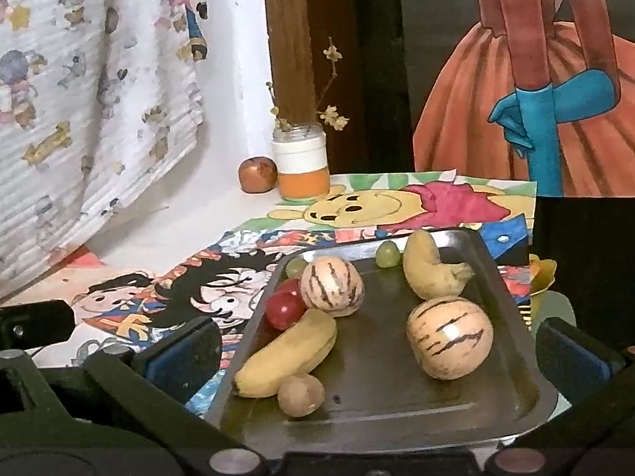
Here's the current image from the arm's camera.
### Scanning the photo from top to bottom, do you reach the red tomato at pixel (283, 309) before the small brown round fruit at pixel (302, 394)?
yes

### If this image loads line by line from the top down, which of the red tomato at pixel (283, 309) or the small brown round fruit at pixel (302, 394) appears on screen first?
the red tomato

